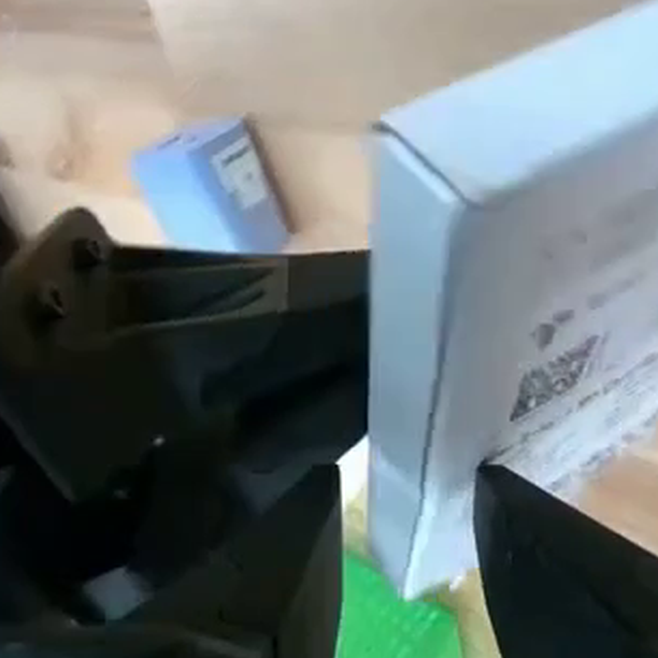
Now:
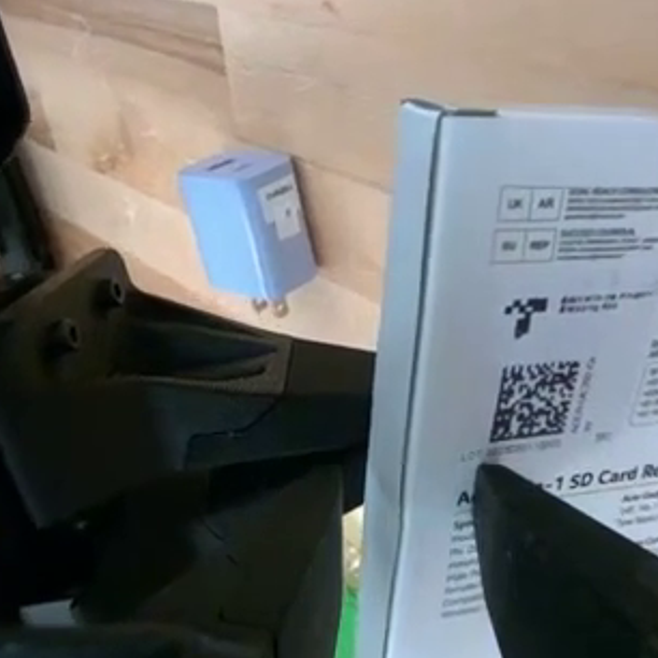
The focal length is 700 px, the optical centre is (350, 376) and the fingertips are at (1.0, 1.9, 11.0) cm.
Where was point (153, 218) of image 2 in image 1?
[119, 213]
